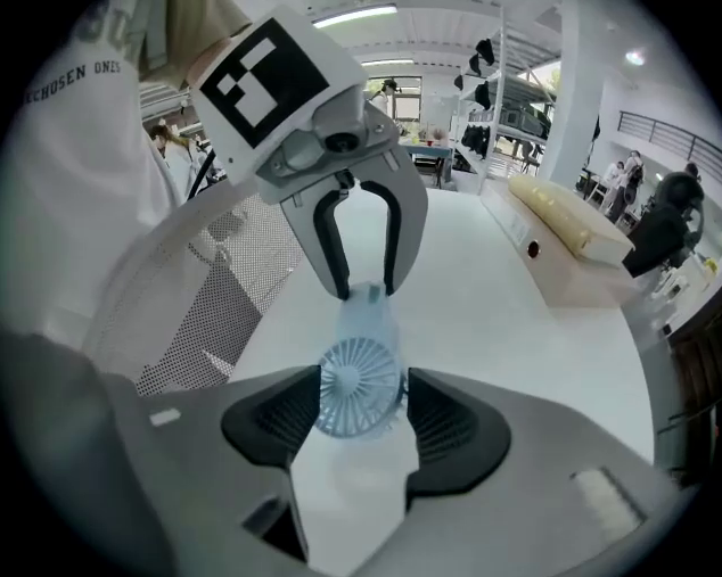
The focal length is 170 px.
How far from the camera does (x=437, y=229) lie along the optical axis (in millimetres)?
274

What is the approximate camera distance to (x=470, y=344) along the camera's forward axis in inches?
5.85

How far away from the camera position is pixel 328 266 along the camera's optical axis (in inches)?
5.35

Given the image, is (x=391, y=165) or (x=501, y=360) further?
(x=501, y=360)

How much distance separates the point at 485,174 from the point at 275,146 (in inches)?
64.37

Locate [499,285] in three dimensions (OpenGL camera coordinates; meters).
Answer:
(0.181, 0.004, -0.186)

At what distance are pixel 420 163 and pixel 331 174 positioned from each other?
275.1cm

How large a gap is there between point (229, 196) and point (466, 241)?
1.196 ft

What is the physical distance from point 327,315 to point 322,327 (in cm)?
1.5

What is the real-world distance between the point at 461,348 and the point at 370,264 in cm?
15.4

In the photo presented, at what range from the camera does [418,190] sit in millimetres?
100

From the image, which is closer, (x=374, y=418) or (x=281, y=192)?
(x=374, y=418)

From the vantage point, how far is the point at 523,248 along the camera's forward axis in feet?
0.659

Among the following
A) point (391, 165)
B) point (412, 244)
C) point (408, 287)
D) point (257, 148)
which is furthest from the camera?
point (408, 287)

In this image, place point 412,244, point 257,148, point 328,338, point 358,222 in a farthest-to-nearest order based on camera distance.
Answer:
1. point 358,222
2. point 328,338
3. point 412,244
4. point 257,148

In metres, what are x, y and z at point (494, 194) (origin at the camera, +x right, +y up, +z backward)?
(0.277, 0.196, -0.271)

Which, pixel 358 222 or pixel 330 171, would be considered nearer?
pixel 330 171

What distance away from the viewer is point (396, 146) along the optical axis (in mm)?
86

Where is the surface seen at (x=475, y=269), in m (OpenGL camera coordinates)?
(0.157, 0.026, -0.208)

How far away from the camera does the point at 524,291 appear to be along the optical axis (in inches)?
6.84

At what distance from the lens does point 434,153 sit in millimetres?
1672

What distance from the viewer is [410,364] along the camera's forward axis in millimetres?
145

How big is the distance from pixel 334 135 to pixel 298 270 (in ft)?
0.639
